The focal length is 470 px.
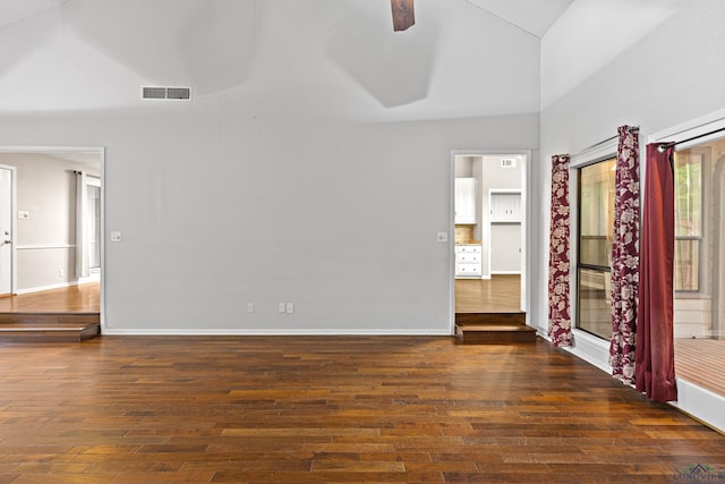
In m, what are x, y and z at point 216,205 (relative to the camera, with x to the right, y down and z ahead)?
(-1.83, -0.46, 5.89)

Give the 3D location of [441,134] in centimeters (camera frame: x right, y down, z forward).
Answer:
(99, -136, 591)

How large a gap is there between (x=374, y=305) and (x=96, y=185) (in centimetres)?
817

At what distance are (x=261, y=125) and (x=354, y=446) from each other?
429 cm

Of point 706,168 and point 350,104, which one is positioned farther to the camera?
point 350,104

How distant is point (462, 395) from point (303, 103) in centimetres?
399

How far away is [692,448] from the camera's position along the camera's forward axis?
276cm

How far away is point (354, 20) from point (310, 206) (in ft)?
7.86

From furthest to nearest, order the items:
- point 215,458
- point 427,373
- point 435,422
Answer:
1. point 427,373
2. point 435,422
3. point 215,458

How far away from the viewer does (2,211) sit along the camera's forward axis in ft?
26.2

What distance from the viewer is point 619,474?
2451mm

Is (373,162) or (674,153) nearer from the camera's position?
(674,153)

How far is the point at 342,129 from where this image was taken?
19.3 feet

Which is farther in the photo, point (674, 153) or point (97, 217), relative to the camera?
point (97, 217)

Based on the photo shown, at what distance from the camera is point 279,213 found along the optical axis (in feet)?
19.3

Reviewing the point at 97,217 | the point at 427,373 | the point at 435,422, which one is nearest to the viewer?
the point at 435,422

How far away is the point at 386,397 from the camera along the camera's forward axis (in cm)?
361

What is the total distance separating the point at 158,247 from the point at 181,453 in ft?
12.2

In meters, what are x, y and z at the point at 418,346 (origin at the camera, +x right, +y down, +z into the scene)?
(0.63, 1.18, 5.30)

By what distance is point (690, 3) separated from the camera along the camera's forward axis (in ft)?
10.7

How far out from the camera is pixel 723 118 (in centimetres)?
293

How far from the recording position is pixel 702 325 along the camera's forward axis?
509 centimetres

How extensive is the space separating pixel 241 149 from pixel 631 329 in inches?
183
